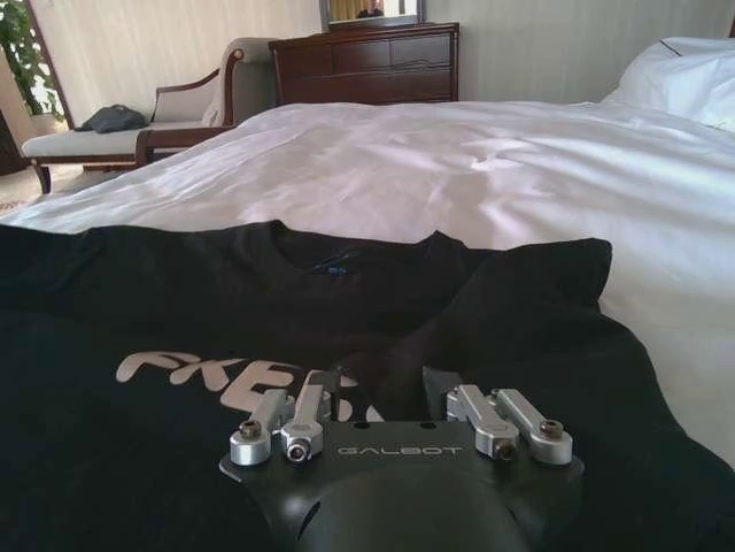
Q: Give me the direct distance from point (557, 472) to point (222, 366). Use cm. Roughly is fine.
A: 20cm
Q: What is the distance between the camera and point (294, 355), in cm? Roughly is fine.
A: 30cm
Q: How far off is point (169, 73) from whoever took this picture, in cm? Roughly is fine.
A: 347cm
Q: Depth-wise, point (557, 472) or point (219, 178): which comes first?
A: Point (557, 472)
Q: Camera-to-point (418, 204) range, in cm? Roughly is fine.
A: 51cm
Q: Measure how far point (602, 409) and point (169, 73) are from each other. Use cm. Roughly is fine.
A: 401cm
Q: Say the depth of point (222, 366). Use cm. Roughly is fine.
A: 27cm
